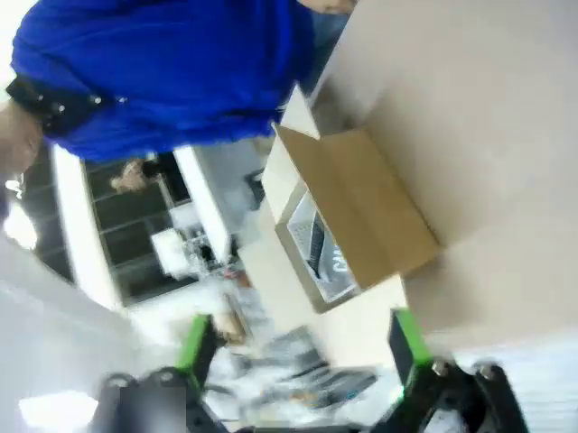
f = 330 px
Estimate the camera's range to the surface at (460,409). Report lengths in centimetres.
8.4 centimetres
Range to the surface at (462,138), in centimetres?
37.4 centimetres
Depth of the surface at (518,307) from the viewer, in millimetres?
370 millimetres
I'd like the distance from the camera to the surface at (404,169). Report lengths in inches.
19.5 inches
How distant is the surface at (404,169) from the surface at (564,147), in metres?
0.266 metres
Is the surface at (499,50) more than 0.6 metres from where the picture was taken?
No
